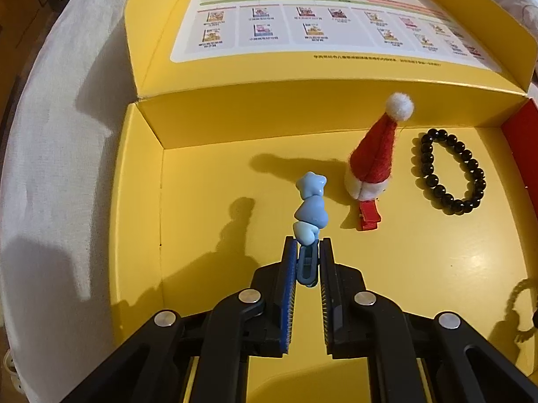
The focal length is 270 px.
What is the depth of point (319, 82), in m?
0.154
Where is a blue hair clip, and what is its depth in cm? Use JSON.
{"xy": [310, 214], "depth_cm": 12.5}
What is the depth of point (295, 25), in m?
0.180
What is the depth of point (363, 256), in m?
0.163
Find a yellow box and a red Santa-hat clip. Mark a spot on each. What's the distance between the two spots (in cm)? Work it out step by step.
Yellow box: at (214, 277), depth ≈ 14.9 cm
Red Santa-hat clip: at (374, 157), depth ≈ 15.0 cm
Offset across the image ≈ 11.7 cm
Depth offset = 15.0 - 14.9 = 0.1 cm
Distance = sqrt(offset across the image^2 + depth offset^2) = sqrt(11.7^2 + 0.1^2) = 11.7 cm
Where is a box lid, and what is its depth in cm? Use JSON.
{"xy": [324, 22], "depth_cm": 18.8}
